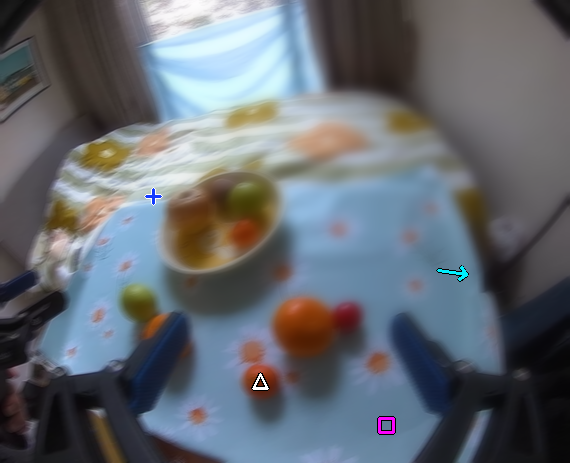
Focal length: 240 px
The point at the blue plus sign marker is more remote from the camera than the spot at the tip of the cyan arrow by 58.3 centimeters.
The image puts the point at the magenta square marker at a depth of 15.5 centimeters.
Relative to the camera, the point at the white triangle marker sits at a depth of 18.6 centimeters.
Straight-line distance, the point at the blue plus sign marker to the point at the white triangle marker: 83.6 centimeters.
